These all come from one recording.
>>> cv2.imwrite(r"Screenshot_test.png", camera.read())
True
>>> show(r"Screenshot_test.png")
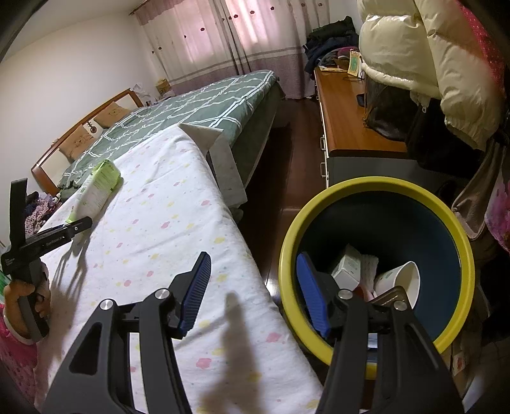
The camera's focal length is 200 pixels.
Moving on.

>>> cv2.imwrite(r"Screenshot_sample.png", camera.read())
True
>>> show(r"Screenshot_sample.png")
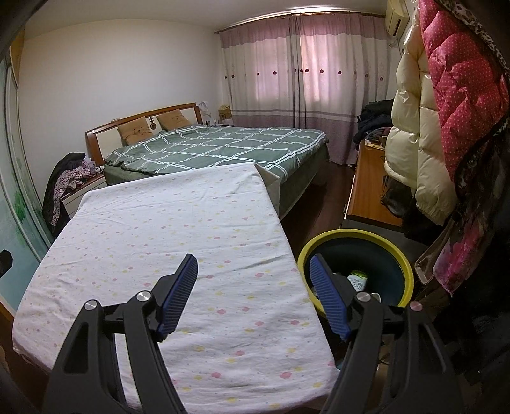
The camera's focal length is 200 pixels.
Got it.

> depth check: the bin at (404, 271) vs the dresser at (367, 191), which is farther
the dresser
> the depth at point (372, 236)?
14.5in
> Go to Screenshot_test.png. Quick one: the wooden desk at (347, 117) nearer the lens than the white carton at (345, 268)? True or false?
false
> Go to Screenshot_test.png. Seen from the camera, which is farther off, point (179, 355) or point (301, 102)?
point (301, 102)
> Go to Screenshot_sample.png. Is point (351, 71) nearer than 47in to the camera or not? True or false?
false
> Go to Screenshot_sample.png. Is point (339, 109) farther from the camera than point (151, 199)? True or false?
true
